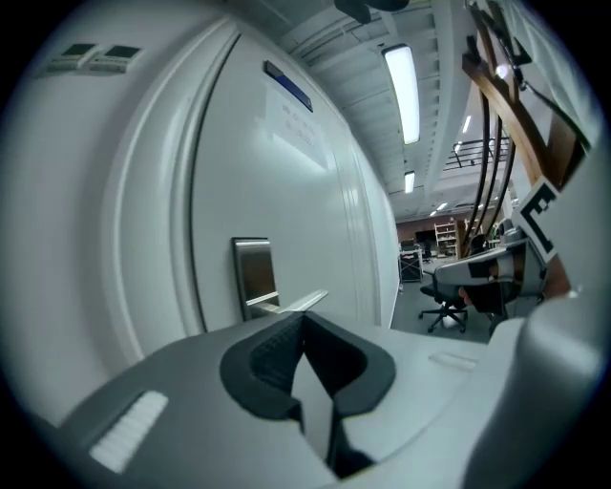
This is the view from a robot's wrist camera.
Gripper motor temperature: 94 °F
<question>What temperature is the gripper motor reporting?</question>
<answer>94 °F.</answer>
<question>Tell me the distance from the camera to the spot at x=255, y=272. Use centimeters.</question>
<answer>22.1</answer>
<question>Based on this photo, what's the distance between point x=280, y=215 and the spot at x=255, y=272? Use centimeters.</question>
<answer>13.0</answer>
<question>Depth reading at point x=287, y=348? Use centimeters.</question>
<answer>8.4</answer>
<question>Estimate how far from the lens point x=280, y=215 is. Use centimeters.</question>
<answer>29.1</answer>
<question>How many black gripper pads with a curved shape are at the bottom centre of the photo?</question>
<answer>Two pads.</answer>
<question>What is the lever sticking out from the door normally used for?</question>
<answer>It is normally used for opening the door.</answer>
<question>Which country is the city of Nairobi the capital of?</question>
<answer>Nairobi is the capital of Kenya.</answer>
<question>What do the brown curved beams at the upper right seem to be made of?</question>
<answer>They seem to be made of wood.</answer>
